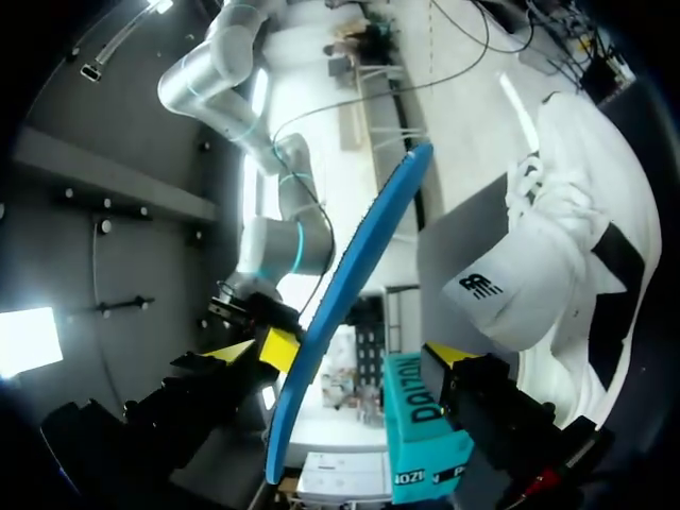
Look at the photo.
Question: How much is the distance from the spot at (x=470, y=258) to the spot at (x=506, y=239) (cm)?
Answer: 31.7 cm.

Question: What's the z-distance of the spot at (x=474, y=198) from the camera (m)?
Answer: 0.342 m.

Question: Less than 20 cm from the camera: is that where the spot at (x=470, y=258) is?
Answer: No.

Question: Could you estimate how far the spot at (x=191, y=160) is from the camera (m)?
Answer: 2.553 m.

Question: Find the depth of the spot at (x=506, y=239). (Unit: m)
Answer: 0.108 m.

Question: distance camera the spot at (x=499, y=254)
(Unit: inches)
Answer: 4.1 in.

